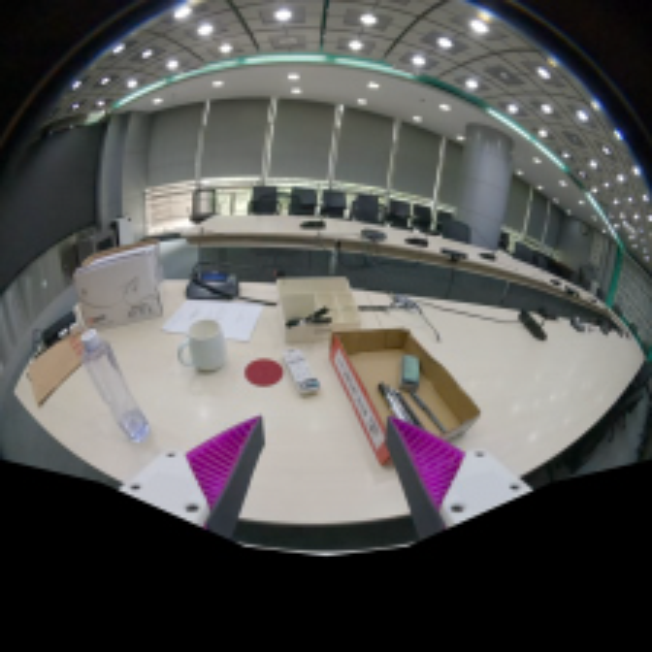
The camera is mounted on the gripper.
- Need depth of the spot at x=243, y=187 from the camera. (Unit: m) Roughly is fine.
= 4.36
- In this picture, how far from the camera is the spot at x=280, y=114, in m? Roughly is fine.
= 3.68
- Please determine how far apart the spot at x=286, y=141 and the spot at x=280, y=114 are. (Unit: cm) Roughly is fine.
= 65
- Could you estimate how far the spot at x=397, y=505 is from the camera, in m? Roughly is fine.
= 0.33
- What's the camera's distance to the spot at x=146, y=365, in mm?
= 522
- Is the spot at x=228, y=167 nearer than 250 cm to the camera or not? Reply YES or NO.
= NO.
